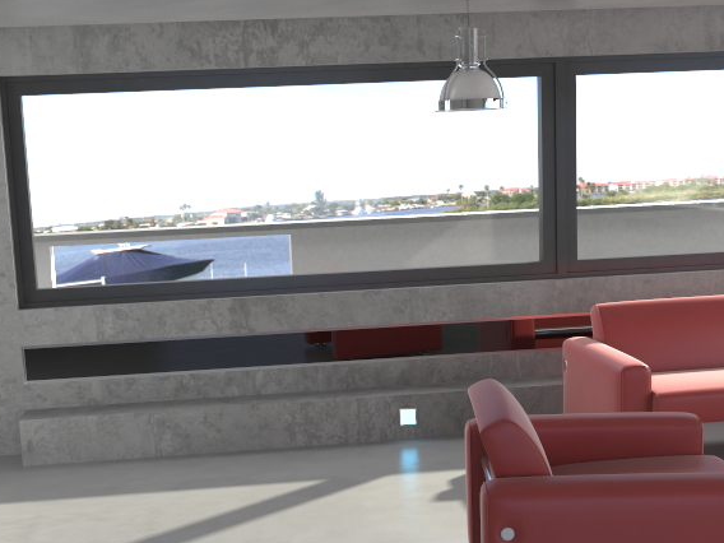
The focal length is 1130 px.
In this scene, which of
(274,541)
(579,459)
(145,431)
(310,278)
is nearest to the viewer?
(579,459)

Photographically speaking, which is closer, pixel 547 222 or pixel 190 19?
pixel 190 19

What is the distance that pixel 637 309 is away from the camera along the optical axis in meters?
7.12

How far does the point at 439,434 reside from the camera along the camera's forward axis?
748cm

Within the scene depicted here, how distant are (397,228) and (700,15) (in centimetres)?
248

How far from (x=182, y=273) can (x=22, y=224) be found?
1.09 meters

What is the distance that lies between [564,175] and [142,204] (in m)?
2.87

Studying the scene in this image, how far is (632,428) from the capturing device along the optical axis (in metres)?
4.98

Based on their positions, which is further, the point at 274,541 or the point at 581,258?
the point at 581,258

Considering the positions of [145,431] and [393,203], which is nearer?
[145,431]

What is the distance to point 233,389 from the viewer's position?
7.57 meters

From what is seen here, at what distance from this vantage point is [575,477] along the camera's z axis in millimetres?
4110

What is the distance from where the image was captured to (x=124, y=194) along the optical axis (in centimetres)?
750

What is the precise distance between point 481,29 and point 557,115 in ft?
2.58

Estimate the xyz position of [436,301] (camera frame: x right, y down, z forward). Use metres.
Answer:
(0.51, 0.21, 7.71)

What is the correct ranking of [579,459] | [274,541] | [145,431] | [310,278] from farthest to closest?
[310,278]
[145,431]
[274,541]
[579,459]

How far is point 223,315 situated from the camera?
7516 millimetres

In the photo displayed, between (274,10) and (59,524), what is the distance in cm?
295

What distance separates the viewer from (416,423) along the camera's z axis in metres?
7.44

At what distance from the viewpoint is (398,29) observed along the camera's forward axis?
7502mm

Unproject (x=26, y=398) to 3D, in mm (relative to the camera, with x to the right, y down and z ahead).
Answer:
(-2223, 838, 7381)

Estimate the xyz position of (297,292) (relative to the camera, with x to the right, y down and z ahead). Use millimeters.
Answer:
(-436, 144, 7646)

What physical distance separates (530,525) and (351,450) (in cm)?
327
